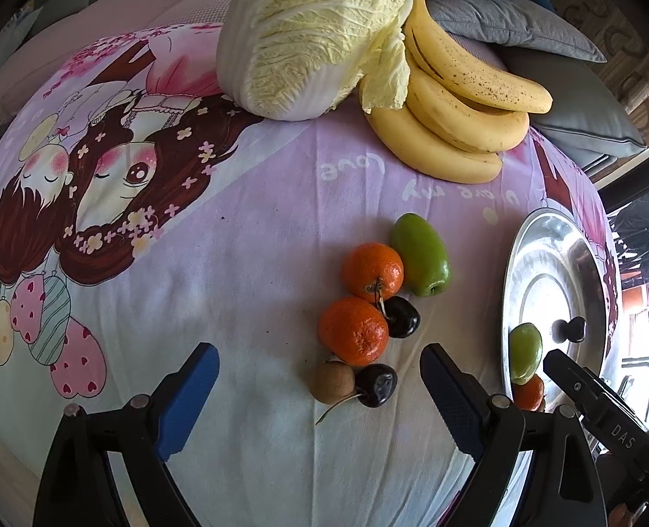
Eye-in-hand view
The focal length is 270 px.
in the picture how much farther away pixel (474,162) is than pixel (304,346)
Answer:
From the viewpoint, pixel (474,162) is farther than pixel (304,346) by approximately 4.5 cm.
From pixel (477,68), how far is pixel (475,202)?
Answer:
As the crow flies, pixel (477,68) to pixel (475,202) is 12.2 cm.
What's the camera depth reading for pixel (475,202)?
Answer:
The picture puts pixel (475,202) at a depth of 21.4 cm.
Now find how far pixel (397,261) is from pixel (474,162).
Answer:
Pixel (474,162) and pixel (397,261) sit about 14.0 cm from each other.
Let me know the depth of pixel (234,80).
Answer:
In camera coordinates, pixel (234,80) has a depth of 14.7 cm.
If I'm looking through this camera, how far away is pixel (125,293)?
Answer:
The camera is separated from pixel (125,293) by 14.3 cm.
